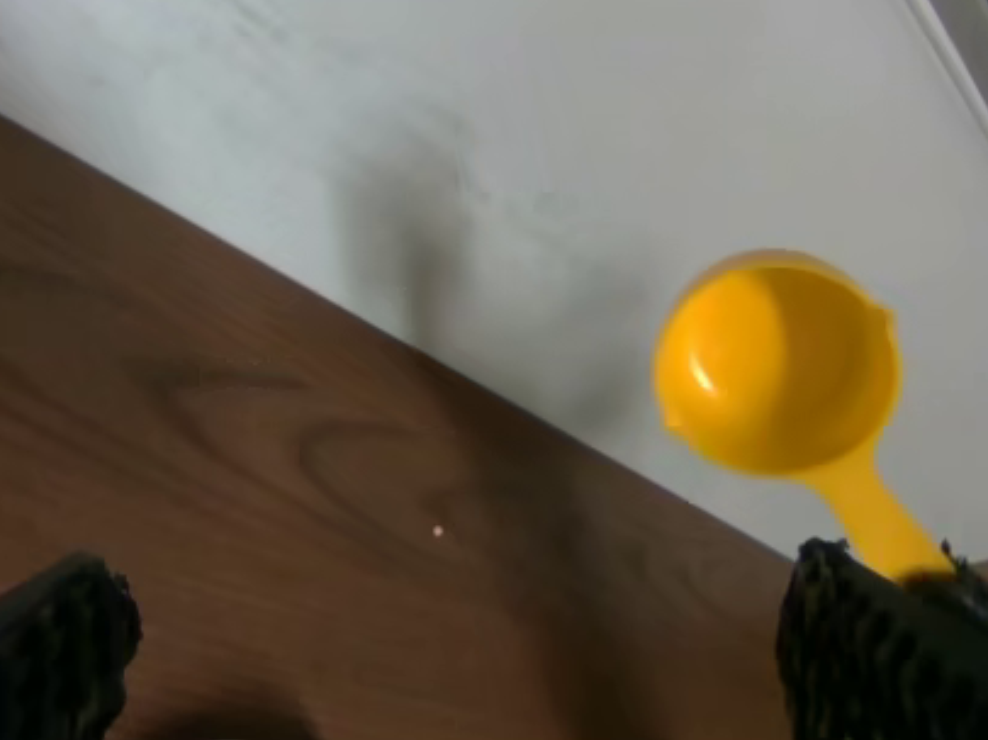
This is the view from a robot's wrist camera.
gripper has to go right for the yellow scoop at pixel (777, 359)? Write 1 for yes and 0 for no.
1
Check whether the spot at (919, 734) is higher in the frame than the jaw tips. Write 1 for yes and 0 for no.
0
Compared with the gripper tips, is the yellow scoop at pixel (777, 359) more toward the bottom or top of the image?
top
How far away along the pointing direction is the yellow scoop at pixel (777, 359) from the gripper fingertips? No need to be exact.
approximately 5 in
